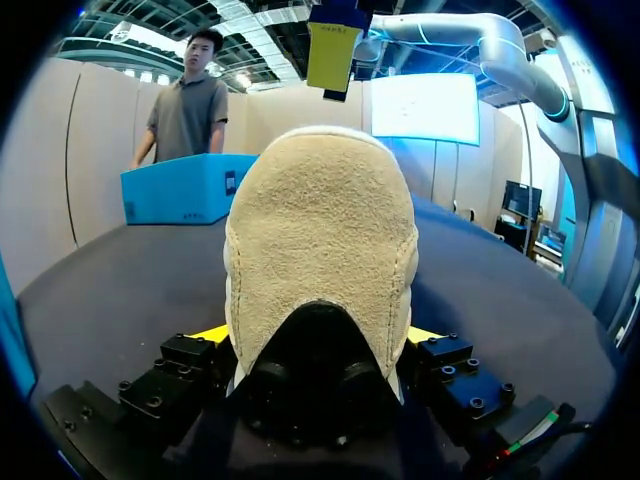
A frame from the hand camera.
distance camera point (200, 230)
Measure in cm. No need to be exact. Spell it out.
=> thirty-five centimetres
How far away does point (163, 275) sit from the point where this was shot (cm)? No need to be exact. Spell it out.
=> twenty centimetres
Need the closer of point (474, 347) and point (223, 361) to the camera.
=> point (223, 361)
From the camera's point of view, how much farther is point (485, 159) than point (473, 263) (cm)? No need to be exact. Spell it out.
=> one hundred thirty-eight centimetres
So is point (187, 325) further from the camera than 7.5 centimetres, would you say? Write 1 for yes and 0 for no.
=> 1
What is the Euclidean distance between point (187, 325) and point (473, 263) (cm)? No need to be exact. Spell it out.
=> thirty-five centimetres
Give an estimate of the distance between point (485, 159) and point (474, 347). Measure in cm. No need to be exact. Spell it out.
=> two hundred fifty centimetres
